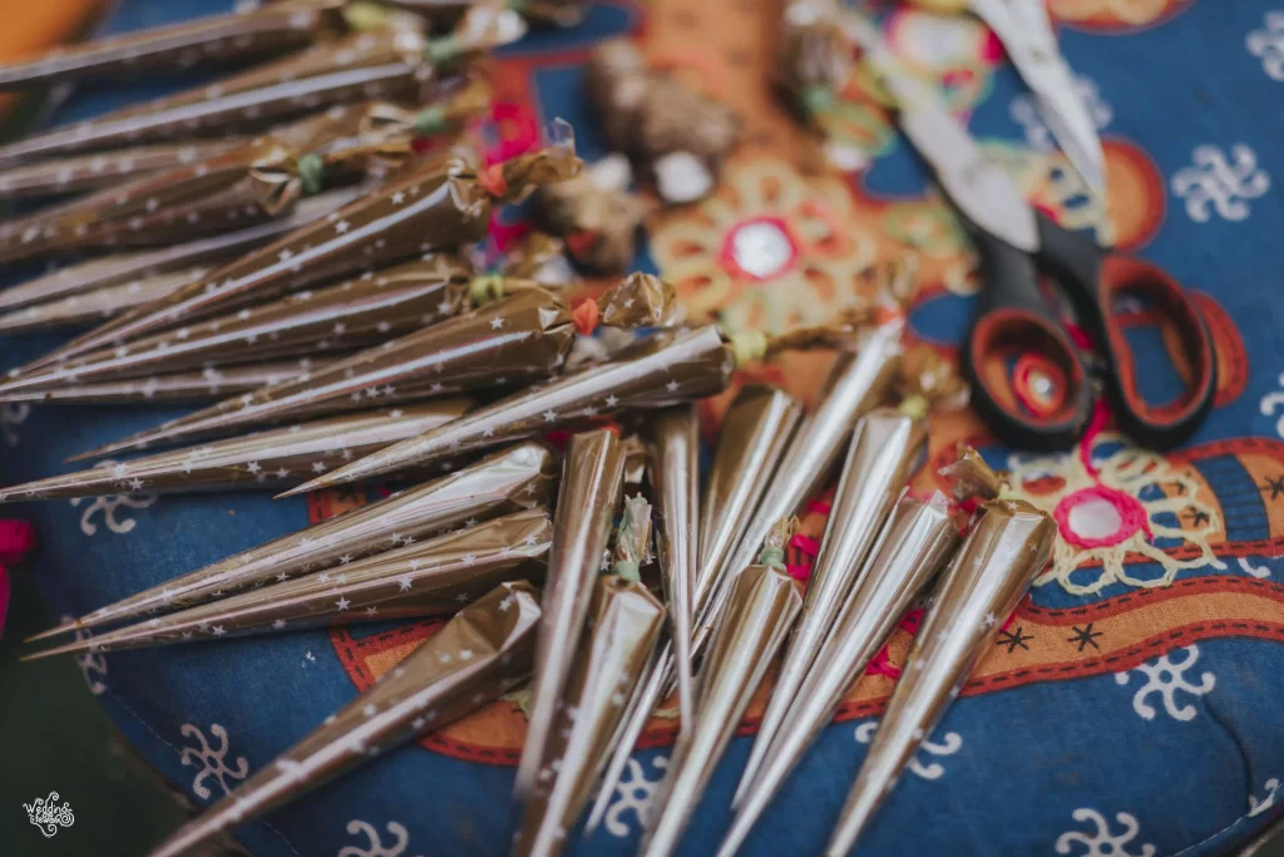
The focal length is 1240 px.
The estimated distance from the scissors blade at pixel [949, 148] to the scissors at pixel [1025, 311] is 6.4 cm.
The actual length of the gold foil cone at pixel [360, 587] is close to 12.0 cm.
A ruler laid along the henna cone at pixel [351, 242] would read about 14.6 cm.
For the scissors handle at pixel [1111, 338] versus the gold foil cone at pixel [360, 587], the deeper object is the scissors handle.
